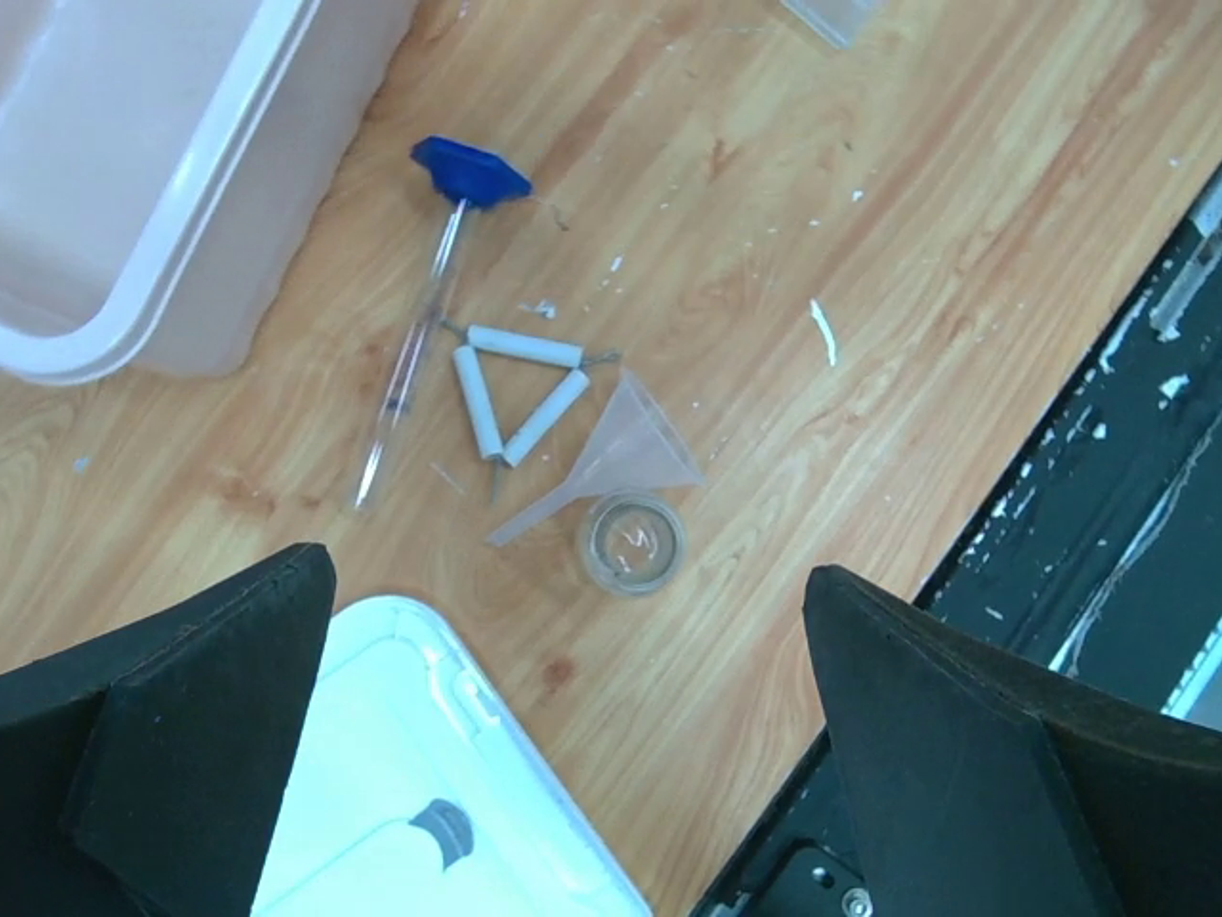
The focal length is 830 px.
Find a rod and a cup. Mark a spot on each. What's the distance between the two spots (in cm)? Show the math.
Rod: at (415, 365), depth ≈ 39.5 cm
Cup: at (634, 541), depth ≈ 38.8 cm
Gap in the image plane ≈ 13.4 cm
Depth gap = 39.5 - 38.8 = 0.7 cm
Straight-line distance = √(gap in the image plane² + depth gap²) = √(13.4² + 0.7²) = 13.4 cm
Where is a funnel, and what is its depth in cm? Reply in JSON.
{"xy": [625, 449], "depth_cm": 38.4}
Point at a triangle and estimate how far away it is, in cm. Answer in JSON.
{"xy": [518, 392], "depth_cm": 39.5}
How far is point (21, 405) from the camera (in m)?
0.39
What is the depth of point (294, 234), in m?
0.37
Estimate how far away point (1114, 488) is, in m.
0.40
